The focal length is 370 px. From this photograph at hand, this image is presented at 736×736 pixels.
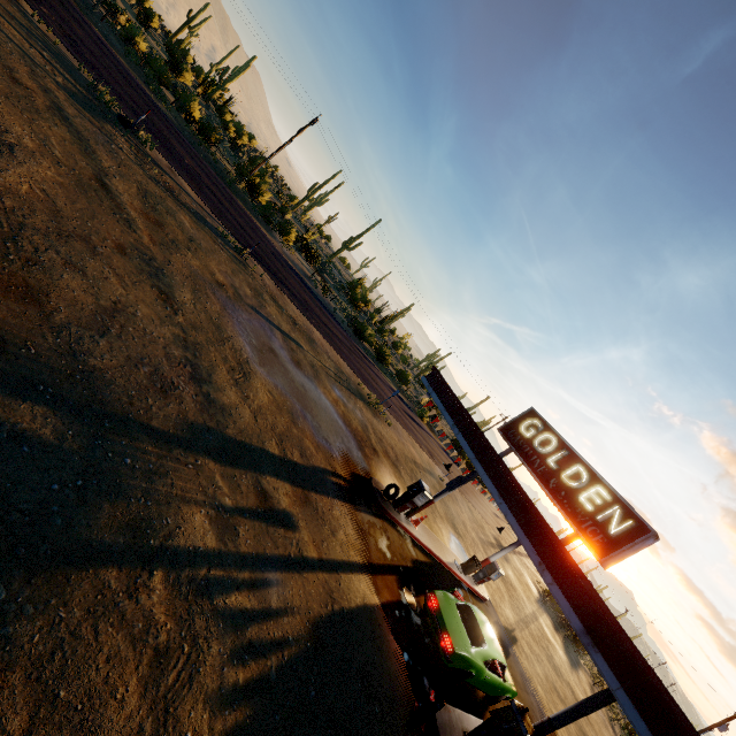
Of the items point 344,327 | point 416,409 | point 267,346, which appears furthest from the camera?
point 416,409

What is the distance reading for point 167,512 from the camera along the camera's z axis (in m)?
5.82

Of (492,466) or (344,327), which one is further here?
(344,327)

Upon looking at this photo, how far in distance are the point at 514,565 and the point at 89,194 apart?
39607 mm

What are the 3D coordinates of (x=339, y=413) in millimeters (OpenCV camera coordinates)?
(-1284, 2070, 16766)

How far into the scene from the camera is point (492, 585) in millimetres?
22797

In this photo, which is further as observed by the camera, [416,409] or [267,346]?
[416,409]

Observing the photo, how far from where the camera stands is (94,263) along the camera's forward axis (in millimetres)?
8117

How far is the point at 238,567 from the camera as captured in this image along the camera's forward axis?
640cm

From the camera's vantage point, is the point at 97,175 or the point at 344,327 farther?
the point at 344,327

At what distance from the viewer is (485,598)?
62.6ft

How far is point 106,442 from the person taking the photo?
5672mm

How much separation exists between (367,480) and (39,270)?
11834 millimetres

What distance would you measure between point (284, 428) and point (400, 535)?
6781 mm

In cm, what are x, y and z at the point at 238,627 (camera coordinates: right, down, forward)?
(-200, 401, 569)

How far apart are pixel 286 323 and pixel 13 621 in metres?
15.0

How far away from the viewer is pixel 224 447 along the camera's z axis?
809cm

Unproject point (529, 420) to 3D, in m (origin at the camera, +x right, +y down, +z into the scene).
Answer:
(5.87, 1.90, 13.37)

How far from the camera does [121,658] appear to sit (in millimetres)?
4199

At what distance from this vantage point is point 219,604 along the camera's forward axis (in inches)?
221

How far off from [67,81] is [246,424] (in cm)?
1398

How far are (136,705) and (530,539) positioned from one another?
794 cm

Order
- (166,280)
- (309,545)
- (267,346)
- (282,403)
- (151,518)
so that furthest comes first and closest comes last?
(267,346) → (282,403) → (166,280) → (309,545) → (151,518)
